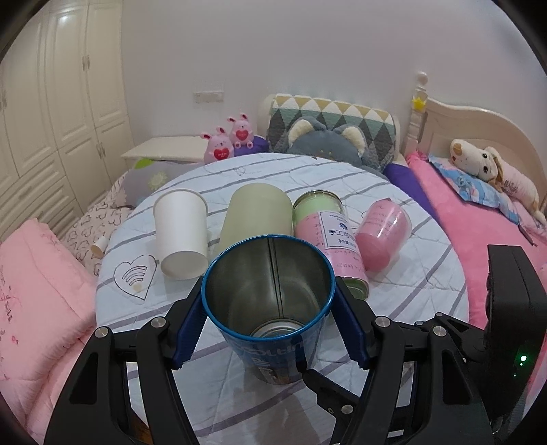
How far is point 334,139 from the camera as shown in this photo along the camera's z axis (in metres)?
0.85

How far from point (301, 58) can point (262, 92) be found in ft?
1.08

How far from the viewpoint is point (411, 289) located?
20.3cm

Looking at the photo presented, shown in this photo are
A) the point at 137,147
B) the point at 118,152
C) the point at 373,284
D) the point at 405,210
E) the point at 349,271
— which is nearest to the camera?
the point at 349,271

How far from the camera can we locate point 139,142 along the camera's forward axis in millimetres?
1636

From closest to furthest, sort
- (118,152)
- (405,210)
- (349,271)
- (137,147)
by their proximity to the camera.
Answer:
(349,271)
(405,210)
(137,147)
(118,152)

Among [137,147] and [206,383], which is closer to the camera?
[206,383]

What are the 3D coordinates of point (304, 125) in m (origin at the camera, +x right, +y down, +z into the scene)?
(0.165, -0.465, 0.905)

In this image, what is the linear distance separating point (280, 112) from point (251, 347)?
3.649ft

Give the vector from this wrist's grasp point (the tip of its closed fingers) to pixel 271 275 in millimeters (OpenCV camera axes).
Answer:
(2, -2, 4)

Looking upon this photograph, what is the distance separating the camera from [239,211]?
0.698 ft

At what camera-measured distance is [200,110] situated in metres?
1.30

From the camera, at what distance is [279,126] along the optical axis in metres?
1.00

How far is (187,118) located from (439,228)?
1635mm

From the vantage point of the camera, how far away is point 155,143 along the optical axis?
4.598 ft

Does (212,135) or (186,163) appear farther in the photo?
(186,163)

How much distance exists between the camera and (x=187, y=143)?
132.9 cm

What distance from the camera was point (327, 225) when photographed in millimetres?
199

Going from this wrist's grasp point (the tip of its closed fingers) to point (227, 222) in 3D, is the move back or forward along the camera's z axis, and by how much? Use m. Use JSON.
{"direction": "forward", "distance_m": 0.081}

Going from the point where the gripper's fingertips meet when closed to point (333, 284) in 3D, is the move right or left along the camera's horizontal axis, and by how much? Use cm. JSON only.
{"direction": "right", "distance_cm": 3.1}

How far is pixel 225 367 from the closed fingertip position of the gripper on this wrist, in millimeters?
97

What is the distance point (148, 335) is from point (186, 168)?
1.11 meters

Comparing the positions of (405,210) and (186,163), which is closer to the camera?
(405,210)

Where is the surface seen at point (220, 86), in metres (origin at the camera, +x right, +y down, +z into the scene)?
(-0.322, -0.915, 1.151)

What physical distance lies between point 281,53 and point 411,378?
1.38 metres

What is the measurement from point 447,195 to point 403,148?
1.542 ft

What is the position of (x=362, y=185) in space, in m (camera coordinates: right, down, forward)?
(0.188, -0.078, 0.387)
